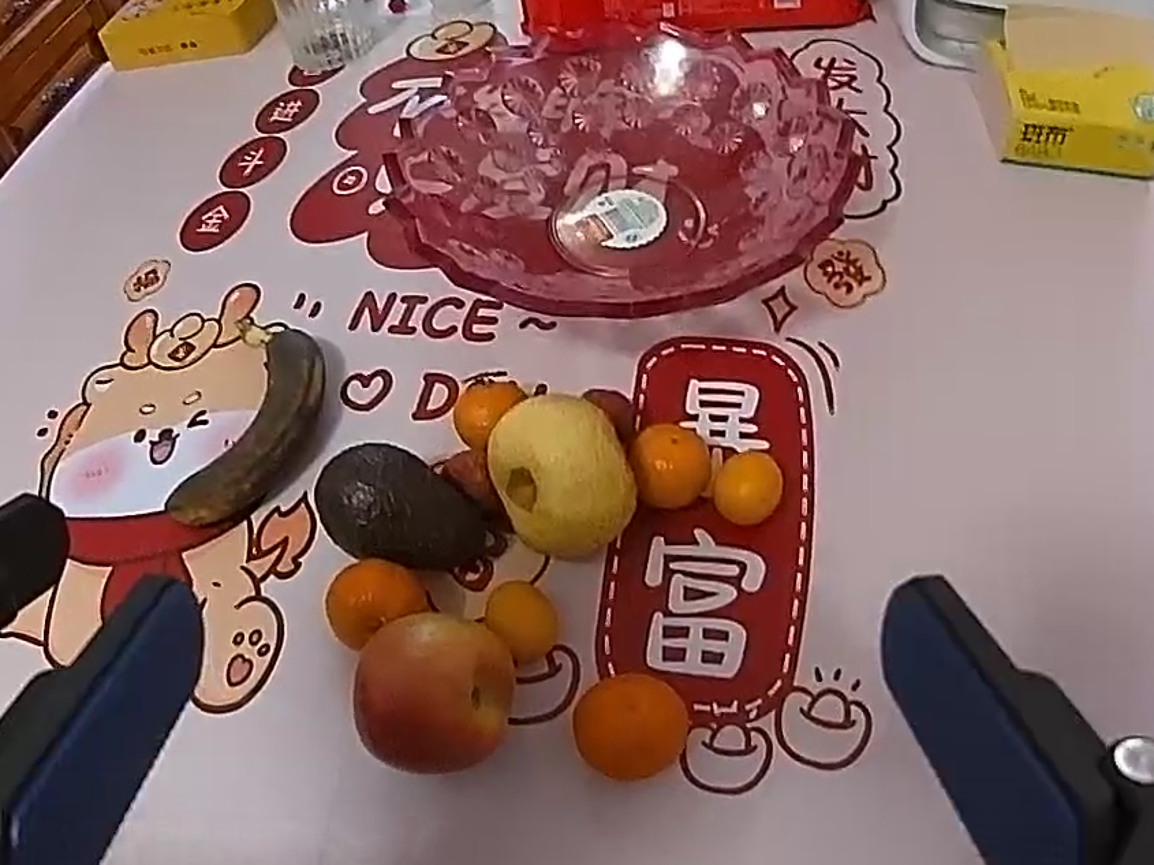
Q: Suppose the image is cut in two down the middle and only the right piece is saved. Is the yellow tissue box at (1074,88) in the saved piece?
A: yes
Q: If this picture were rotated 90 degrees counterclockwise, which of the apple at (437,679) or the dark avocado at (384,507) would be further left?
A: the dark avocado
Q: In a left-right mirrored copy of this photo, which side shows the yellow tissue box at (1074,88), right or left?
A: left
